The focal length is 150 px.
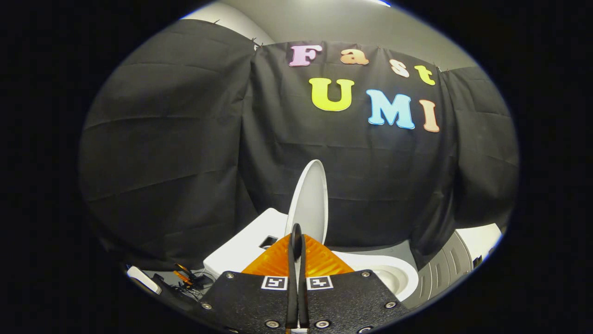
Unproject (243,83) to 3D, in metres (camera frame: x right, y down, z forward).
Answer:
(-0.471, -0.855, 0.986)

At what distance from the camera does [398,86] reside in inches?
32.89

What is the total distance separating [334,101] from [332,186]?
0.72 meters

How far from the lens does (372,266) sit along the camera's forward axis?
39.7cm

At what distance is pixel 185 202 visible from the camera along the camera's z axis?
0.69 m

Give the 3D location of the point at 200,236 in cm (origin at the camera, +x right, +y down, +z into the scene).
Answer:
(-65.8, 47.7, 75.3)

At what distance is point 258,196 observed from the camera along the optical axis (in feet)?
4.01

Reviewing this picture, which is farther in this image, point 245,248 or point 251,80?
point 251,80

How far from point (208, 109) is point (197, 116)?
10.1cm

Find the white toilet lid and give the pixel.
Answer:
(311, 195)

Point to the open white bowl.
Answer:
(400,271)

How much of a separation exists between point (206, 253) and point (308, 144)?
1.17 metres

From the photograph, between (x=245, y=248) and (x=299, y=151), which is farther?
(x=299, y=151)

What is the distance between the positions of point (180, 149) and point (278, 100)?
80.9 centimetres

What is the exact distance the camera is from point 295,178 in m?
1.13

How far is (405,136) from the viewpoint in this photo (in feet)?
2.89

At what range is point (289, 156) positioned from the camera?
1.12m

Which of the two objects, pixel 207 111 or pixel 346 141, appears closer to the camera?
pixel 207 111

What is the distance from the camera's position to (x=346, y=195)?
1.05 metres
